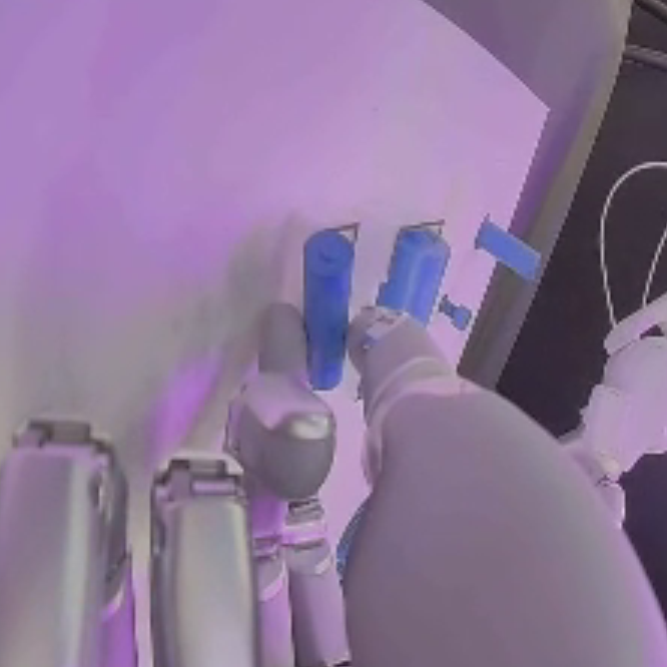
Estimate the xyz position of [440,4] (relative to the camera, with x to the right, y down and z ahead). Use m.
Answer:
(0.039, -0.104, 0.138)

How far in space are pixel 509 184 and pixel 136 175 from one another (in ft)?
0.888

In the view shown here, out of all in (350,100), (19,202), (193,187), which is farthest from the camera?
(350,100)

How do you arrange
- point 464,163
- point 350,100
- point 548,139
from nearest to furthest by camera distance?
point 350,100
point 464,163
point 548,139

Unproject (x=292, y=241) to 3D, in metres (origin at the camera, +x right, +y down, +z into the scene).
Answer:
(-0.013, -0.024, 0.130)

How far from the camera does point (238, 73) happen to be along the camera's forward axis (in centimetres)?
9.2

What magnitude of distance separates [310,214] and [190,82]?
0.183 ft

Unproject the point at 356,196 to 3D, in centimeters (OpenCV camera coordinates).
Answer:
(0.8, -4.0, 14.7)

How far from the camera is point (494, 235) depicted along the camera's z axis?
0.245m

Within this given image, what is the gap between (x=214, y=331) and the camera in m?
0.119

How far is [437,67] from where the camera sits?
15.3cm

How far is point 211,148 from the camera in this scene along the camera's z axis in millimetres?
95

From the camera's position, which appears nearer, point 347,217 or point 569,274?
point 347,217

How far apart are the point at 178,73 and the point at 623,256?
2.449 feet

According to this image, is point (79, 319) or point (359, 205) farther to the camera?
point (359, 205)

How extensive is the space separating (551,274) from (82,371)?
76.8 cm

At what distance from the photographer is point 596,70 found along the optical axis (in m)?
0.388

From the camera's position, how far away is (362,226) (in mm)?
139

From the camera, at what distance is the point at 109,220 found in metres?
0.081

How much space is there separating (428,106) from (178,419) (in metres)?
0.135

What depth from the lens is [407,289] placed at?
0.153m

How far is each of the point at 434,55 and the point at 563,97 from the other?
25.2 cm

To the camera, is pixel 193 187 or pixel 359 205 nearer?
pixel 193 187
